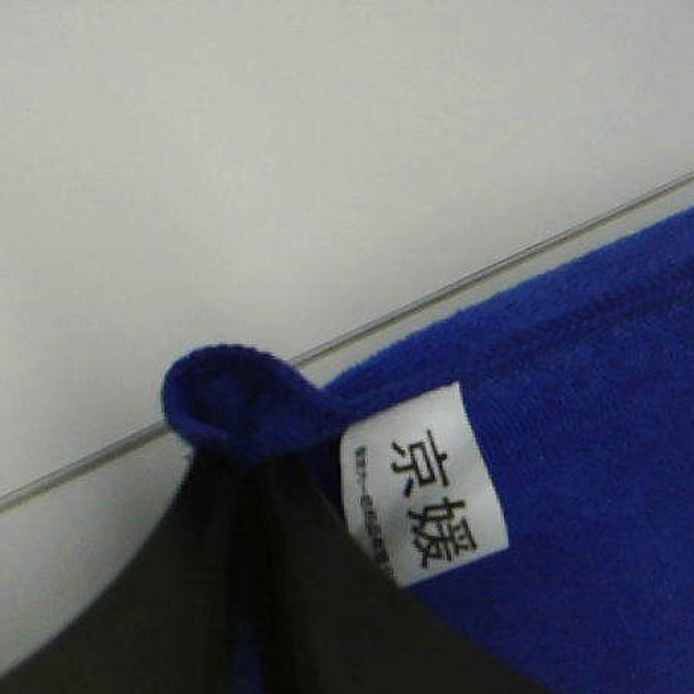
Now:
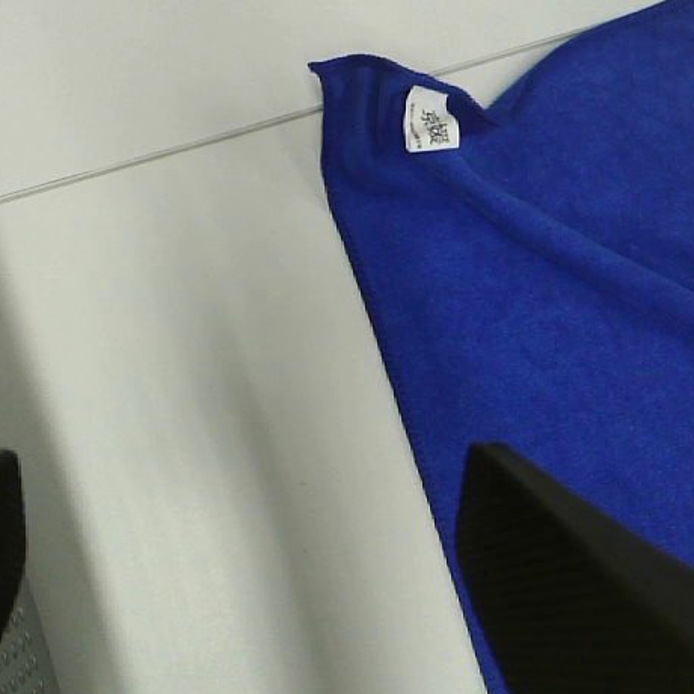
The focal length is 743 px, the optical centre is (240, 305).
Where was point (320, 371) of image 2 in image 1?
out of view
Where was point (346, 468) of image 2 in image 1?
out of view
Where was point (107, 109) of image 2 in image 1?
out of view
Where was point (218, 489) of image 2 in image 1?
out of view
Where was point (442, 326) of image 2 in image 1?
out of view
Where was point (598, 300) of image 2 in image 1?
out of view
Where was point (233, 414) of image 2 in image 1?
out of view
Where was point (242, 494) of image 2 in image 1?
out of view
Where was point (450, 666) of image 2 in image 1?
out of view
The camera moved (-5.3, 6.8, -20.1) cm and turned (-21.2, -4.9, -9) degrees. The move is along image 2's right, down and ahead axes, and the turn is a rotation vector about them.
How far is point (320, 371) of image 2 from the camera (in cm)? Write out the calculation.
Same point in image 1: out of view, so can't triangulate
Estimated depth ≈ 38.2 cm
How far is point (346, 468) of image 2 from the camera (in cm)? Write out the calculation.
Same point in image 1: out of view, so can't triangulate
Estimated depth ≈ 37.3 cm
